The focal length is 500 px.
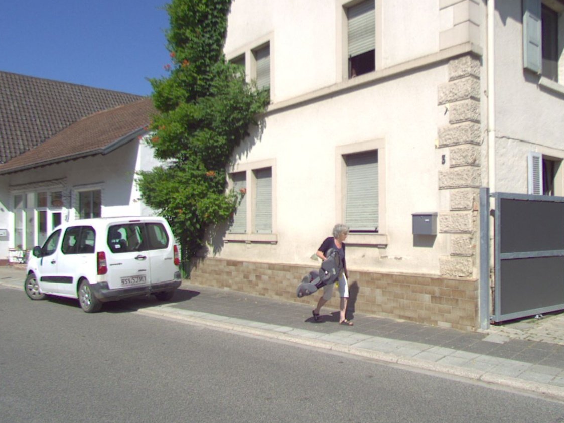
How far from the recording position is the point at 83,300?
9.75 m

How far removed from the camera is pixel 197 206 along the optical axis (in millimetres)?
11798

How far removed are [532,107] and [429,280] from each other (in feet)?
11.1

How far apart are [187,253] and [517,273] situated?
8753mm

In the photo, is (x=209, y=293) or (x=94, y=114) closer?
(x=209, y=293)

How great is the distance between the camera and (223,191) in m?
12.3

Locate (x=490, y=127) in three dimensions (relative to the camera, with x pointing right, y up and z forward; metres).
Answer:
(3.06, 1.19, 7.11)

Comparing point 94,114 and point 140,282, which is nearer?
point 140,282

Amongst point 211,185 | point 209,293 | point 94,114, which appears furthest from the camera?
point 94,114

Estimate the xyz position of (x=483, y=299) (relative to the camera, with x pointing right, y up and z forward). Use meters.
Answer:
(2.80, -1.19, 6.71)

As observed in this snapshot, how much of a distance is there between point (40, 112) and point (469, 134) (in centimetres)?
2584

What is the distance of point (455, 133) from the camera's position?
278 inches

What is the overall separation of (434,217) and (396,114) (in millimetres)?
1808

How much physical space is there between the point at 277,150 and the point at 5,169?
1561cm

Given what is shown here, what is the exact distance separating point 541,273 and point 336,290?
317 centimetres

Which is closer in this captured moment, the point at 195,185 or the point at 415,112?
the point at 415,112

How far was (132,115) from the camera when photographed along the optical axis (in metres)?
21.1

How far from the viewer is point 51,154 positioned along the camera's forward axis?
1960 centimetres

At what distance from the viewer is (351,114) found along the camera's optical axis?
28.9 feet

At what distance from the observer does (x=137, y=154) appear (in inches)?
651

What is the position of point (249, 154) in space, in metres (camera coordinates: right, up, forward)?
(-0.72, 1.25, 11.38)

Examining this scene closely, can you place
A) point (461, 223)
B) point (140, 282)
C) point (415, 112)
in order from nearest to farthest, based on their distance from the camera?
point (461, 223)
point (415, 112)
point (140, 282)

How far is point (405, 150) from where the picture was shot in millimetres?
7799
